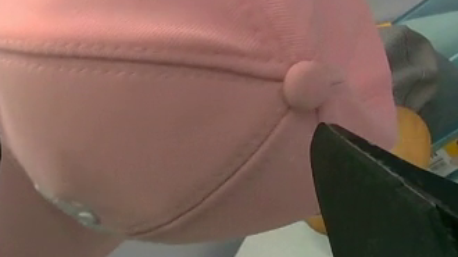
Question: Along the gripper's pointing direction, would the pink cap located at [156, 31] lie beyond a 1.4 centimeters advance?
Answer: yes

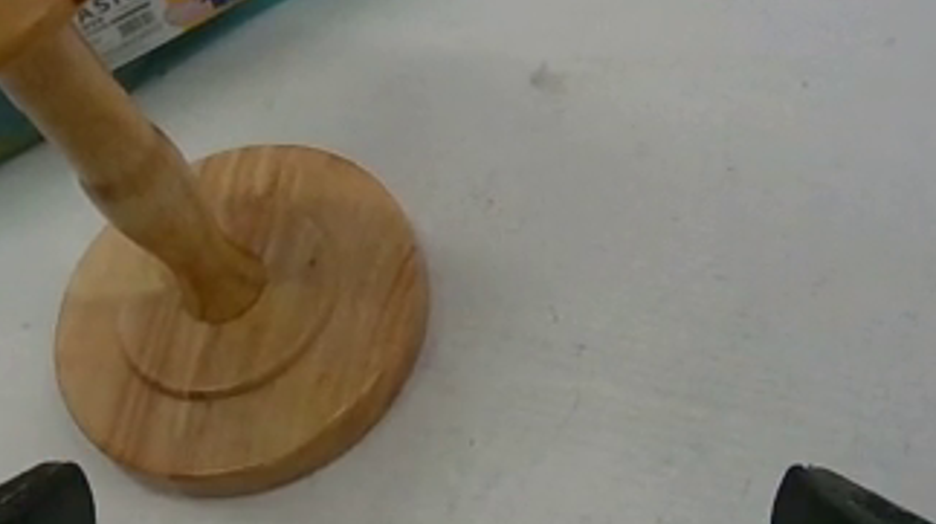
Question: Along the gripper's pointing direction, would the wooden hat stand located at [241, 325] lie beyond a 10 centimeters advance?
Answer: yes

